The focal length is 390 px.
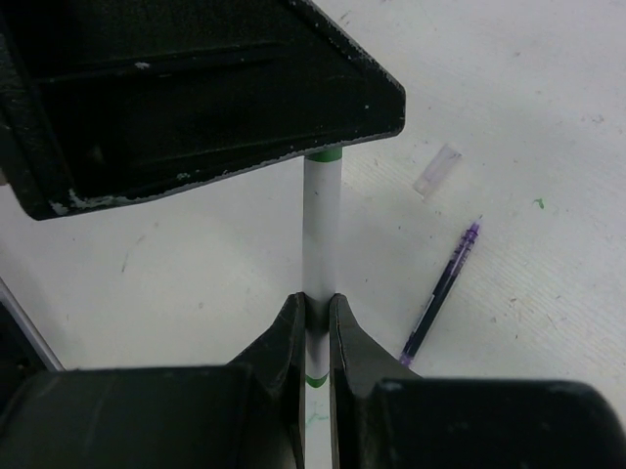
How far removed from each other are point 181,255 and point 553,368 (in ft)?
0.993

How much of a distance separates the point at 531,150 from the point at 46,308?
1.534ft

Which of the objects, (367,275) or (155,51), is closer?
(155,51)

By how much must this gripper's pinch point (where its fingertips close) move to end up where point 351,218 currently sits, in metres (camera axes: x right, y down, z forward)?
(0.026, -0.035, 0.154)

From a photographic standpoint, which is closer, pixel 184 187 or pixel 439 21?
pixel 184 187

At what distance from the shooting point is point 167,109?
3.08 inches

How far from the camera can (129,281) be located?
36.3cm

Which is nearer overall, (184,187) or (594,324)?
(184,187)

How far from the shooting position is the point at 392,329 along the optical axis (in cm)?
28.0

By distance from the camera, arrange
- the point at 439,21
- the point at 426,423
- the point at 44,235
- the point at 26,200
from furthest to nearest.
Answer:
the point at 44,235, the point at 439,21, the point at 26,200, the point at 426,423

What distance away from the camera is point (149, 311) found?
1.148 feet

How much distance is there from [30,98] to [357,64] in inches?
2.55

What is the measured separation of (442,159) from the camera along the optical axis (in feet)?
0.943

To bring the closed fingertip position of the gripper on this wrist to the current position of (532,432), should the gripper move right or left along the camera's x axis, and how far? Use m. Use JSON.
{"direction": "right", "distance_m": 0.019}

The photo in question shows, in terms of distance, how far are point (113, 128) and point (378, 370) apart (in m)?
0.072

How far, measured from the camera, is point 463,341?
26.4 centimetres

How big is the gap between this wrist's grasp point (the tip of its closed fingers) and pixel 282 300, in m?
0.167

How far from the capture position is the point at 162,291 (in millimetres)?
348

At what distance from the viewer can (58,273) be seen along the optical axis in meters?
0.394

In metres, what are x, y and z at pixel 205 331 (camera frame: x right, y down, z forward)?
(-0.098, 0.078, 0.328)

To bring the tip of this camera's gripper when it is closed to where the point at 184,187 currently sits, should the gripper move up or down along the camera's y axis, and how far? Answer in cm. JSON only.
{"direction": "up", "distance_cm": 2.9}

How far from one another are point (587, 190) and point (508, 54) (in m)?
0.116

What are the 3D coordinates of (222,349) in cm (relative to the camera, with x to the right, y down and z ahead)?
(-8.2, 9.1, 32.1)

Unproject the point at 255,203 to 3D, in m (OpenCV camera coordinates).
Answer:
(-0.056, -0.032, 0.332)

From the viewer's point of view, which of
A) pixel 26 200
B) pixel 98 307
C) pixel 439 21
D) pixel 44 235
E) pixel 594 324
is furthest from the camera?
pixel 44 235

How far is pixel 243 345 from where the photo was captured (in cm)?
31.6

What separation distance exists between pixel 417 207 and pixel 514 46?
0.140 metres
